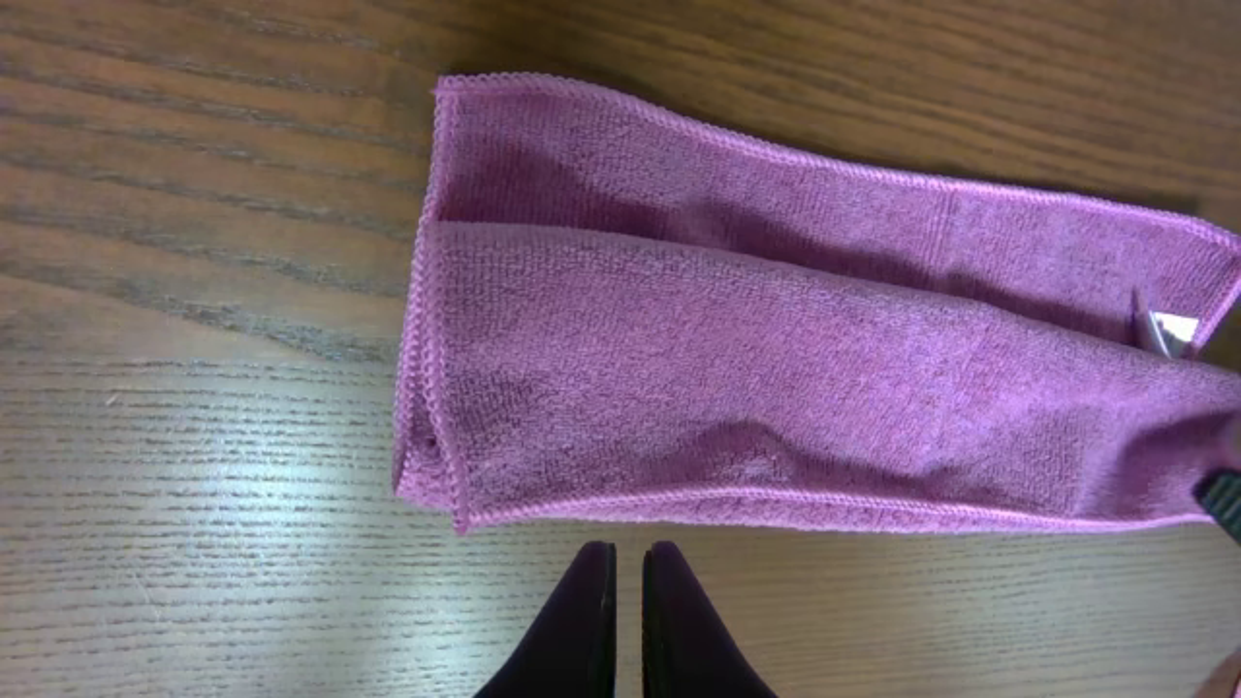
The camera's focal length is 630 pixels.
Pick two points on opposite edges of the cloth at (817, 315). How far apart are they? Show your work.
True span ≈ 12.1 cm
Endpoints: (816, 527), (818, 157)
Span in the image = √((818 - 816)² + (527 - 157)²) = 370 px
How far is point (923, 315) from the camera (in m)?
0.197
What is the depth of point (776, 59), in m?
0.185
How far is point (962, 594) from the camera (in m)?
0.268
